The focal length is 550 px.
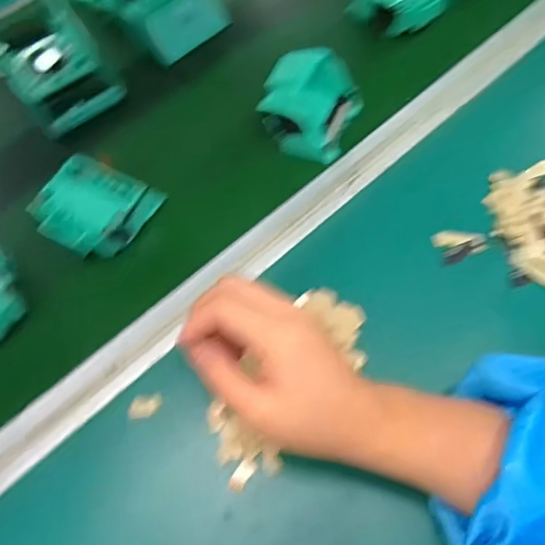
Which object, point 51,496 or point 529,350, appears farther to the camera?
point 529,350

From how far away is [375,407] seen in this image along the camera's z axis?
33.7 centimetres

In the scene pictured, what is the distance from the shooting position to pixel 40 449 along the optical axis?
387 millimetres

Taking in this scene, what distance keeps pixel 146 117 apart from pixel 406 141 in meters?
0.267

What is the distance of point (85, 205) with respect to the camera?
43.9cm

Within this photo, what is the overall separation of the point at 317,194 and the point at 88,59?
10.98 inches

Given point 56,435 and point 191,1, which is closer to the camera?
point 56,435

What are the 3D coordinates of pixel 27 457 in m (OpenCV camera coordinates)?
(-0.170, 0.128, 0.385)

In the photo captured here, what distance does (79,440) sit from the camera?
15.29 inches

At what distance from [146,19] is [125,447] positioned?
0.392 m

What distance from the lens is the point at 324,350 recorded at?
1.092 ft

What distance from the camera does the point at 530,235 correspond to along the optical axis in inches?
17.44

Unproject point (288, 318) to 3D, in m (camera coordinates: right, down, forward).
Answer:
(0.009, 0.027, 0.325)

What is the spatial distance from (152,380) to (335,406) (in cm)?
15.0

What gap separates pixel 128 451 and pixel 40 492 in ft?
0.204

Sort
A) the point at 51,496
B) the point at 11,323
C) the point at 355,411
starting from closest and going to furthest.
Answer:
the point at 355,411 → the point at 51,496 → the point at 11,323

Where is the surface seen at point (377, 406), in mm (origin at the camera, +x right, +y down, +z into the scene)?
(63, 81, 338)

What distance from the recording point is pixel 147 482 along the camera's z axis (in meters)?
0.380

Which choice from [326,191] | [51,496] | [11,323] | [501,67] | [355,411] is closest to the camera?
[355,411]

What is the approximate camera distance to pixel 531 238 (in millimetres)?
442

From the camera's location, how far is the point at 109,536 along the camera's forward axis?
0.369 m

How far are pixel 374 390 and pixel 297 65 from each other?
11.07 inches

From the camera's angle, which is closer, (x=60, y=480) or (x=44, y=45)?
(x=60, y=480)
